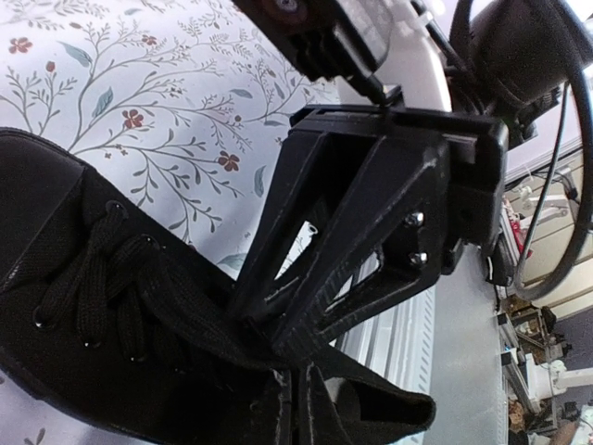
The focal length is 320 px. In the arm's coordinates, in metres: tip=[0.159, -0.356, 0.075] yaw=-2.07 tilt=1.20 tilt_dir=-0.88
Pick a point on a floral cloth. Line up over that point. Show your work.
Floral cloth: pixel (170, 93)
Spot straight below the gripper: (194, 383)
Gap right in the picture ≈ -0.058 m
Gap up in the picture ≈ 0.177 m
Picture right, in the arm's axes = (cos(yaw), sin(yaw)) = (cos(-2.07), sin(-2.07)) = (-0.479, -0.878)
Picture up, in the arm's axes = (-sin(yaw), cos(yaw)) = (0.878, -0.479)
Move = gap right × picture right + gap up × picture up = -0.058 × (-0.479, -0.878) + 0.177 × (0.878, -0.479) = (0.183, -0.034) m
Goal = tip + move = (0.159, -0.356) + (0.183, -0.034) = (0.342, -0.390) m
Distance to move = √(0.183² + (-0.034)²) = 0.186 m
Lined up to begin with (within 0.02 m)? 0.186 ≥ 0.02, so no
